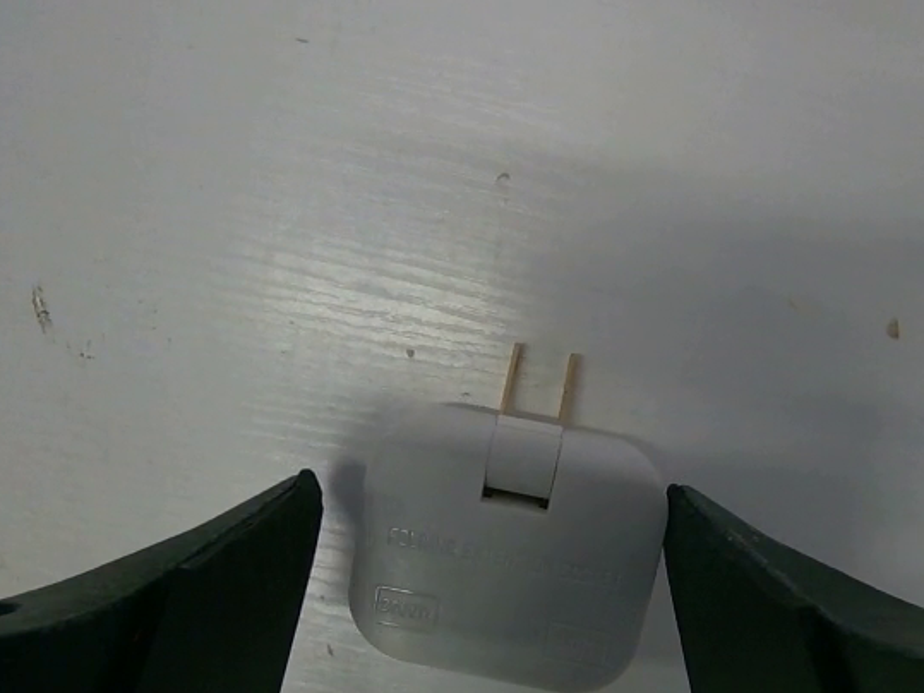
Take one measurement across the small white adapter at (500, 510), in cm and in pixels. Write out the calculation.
Real span ≈ 6.3 cm
Opposite edges: (367, 484), (660, 541)
Apparent span = sqrt((660 - 367)^2 + (541 - 484)^2) = 298 px
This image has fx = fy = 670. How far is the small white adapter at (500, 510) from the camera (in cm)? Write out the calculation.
Distance = focal length * real span / apparent span = 670 * 6.3 / 298 = 14.2 cm
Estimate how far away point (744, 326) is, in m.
0.14
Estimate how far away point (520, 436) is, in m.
0.14
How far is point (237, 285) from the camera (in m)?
0.15
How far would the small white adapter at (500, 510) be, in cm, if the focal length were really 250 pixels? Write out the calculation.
Distance = focal length * real span / apparent span = 250 * 6.3 / 298 = 5.3 cm
